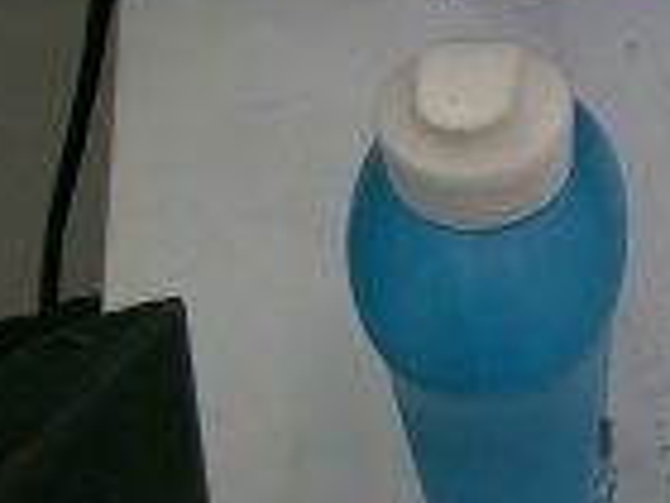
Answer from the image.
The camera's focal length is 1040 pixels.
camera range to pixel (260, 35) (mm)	484
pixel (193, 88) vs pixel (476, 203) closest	pixel (476, 203)
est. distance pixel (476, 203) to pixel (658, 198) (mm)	243
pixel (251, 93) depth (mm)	461
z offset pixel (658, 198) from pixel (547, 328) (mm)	212
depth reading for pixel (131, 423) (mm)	85
